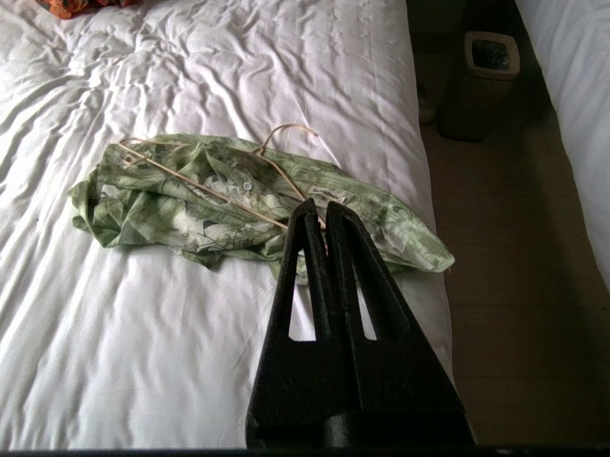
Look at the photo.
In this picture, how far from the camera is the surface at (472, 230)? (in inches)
It's roughly 53.6in from the lens.

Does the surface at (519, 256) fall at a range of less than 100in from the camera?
yes

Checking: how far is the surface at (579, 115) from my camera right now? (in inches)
Around 42.0in.

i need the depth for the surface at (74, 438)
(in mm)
Looks like 448mm.

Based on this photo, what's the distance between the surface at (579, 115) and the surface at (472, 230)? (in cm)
I'd say 45.0cm.

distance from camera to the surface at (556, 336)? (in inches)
The camera is 45.7in from the surface at (556, 336).

